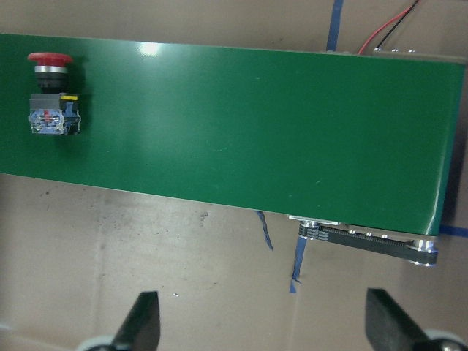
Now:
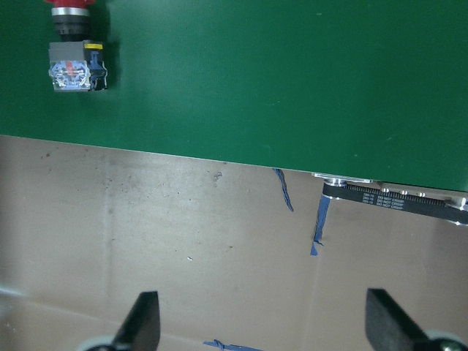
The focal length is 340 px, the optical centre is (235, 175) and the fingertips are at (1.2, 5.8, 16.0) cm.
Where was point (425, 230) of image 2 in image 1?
[393, 270]
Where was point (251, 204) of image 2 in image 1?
[235, 243]
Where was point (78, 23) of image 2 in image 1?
[57, 78]
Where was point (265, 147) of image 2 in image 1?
[248, 191]
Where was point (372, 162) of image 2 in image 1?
[343, 206]
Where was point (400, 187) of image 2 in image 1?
[365, 229]
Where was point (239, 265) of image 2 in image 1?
[222, 301]
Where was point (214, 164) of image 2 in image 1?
[201, 205]
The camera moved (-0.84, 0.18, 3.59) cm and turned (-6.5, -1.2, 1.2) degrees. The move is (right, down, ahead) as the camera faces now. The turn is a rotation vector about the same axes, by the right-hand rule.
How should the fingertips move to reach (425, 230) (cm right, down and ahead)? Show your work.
In image 1: (393, 270)
Lens distortion: small
With the camera's turn undone = (393, 270) rotated by (6.5, 1.2, -1.2) degrees = (399, 227)
Parallax in x = 399 - 425 = -26 px
Pixels from centre = 399 - 235 = 164 px
Depth = (focal length × move right - pixels from centre × move ahead) / parallax = (340 × (-0.84) - 164 × 3.59) / (-26) = (-285.6 - 588.76) / (-26) = -874.36 / (-26) = 33.6 cm
Right of the camera = (x - centre x) × depth / focal length = (425 - 235) × 33.6 / 340 = 18.8 cm
Down from the camera = (y - centre y) × depth / focal length = (230 - 175) × 33.6 / 340 = 5.4 cm
From the fingertips = (right, down, depth) - fingertips = (18.8, 5.4, 33.6) - (1.2, 5.8, 16.0) = (17.6, -0.4, 17.6) cm
Between the fingers? no
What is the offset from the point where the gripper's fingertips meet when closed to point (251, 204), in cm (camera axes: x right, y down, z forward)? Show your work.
In image 1: (235, 243)
Lens distortion: small
With the camera's turn undone = (235, 243) rotated by (6.5, 1.2, -1.2) degrees = (243, 204)
Parallax in x = 243 - 251 = -8 px, too small to triangulate
Estimated depth ≈ 37.6 cm
Right of the camera = (x - centre x) × depth / focal length = (251 - 235) × 37.6 / 340 = 1.8 cm
Down from the camera = (y - centre y) × depth / focal length = (204 - 175) × 37.6 / 340 = 3.2 cm
From the fingertips = (right, down, depth) - fingertips = (1.8, 3.2, 37.6) - (1.2, 5.8, 16.0) = (0.6, -2.6, 21.6) cm
Between the fingers? no
